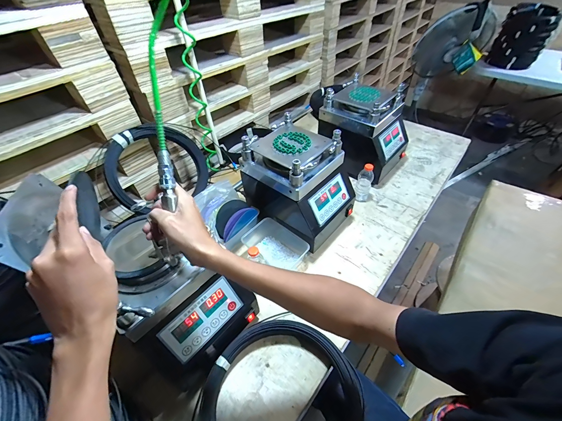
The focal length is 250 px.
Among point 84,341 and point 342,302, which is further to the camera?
point 342,302

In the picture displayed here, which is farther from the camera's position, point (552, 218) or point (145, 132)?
point (552, 218)

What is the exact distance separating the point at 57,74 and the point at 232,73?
63.5 cm

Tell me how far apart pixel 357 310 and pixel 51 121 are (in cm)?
90.6

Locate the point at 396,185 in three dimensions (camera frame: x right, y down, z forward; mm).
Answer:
(428, -93, 943)

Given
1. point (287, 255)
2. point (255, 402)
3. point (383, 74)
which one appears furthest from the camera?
point (383, 74)

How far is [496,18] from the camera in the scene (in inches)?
55.48

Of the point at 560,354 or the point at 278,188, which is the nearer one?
the point at 560,354

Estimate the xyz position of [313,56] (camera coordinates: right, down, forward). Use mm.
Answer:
(166, -787, 1299)

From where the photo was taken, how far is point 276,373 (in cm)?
55.4

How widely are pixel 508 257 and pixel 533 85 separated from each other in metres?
1.765

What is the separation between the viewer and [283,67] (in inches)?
48.14

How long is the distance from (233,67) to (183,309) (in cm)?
92.0

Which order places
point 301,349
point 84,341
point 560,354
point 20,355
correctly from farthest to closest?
point 301,349
point 20,355
point 84,341
point 560,354

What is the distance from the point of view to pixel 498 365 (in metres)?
0.228

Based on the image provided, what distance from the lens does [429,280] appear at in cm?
146.0

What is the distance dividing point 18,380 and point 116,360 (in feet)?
0.898

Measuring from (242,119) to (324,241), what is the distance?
710mm

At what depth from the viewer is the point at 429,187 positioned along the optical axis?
92.8cm

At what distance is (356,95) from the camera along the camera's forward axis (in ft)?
2.803

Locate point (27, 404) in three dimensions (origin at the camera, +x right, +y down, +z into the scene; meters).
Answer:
(-0.277, 0.212, 0.277)

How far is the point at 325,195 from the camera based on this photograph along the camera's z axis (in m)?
0.699

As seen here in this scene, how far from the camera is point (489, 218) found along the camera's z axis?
993mm
